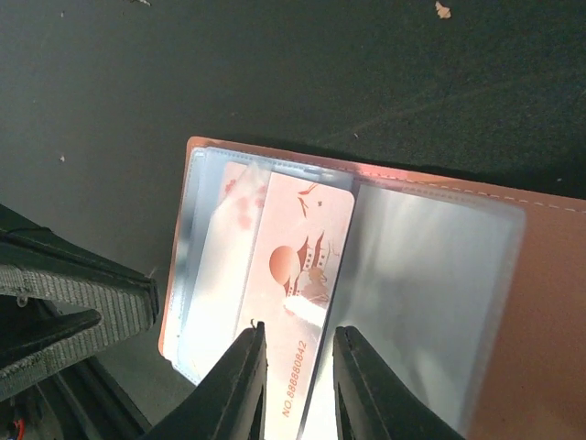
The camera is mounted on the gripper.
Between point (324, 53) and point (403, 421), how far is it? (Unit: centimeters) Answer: roughly 11.2 cm
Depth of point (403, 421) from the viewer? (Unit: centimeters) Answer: That's 5.1 cm.
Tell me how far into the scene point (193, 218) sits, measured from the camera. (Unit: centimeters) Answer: Point (193, 218) sits about 14.5 cm away.
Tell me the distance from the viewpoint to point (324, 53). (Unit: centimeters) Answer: About 12.3 cm from the camera.
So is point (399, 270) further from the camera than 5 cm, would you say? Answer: yep
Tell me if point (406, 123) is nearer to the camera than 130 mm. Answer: yep
